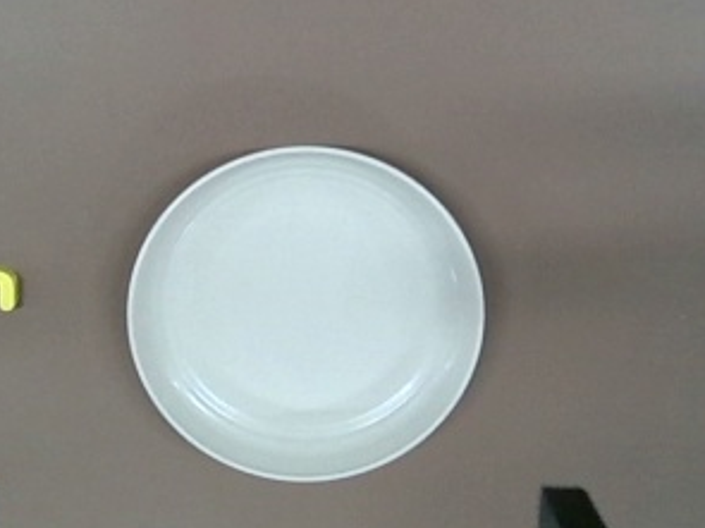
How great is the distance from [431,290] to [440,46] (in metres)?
0.138

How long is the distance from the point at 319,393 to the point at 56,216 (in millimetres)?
183

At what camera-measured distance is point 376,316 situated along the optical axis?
21.33 inches

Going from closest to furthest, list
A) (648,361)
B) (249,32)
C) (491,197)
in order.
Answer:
(249,32)
(491,197)
(648,361)

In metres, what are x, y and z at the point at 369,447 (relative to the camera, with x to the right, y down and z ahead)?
(0.009, 0.106, 0.555)

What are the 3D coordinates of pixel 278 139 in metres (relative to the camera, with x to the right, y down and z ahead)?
(-0.041, -0.070, 0.511)

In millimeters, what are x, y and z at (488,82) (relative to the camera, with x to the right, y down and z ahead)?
(75, -101, 506)

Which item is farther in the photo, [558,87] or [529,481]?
[529,481]

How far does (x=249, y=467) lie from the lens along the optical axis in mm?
551

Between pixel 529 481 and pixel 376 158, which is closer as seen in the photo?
pixel 376 158

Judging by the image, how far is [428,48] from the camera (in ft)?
1.636

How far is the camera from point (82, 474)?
22.53 inches

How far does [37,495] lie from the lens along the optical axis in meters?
0.576

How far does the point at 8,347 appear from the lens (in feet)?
1.788

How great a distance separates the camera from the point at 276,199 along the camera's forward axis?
1.697 feet

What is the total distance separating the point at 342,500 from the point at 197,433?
4.09 inches

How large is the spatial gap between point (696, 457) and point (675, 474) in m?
0.017

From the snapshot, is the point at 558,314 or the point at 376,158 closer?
the point at 376,158

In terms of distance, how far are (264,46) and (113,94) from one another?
87 millimetres

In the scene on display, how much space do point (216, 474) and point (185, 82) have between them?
0.239 metres

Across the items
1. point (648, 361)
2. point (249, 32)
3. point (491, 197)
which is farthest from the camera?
point (648, 361)

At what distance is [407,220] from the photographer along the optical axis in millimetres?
520

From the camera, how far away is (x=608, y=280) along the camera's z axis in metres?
0.544
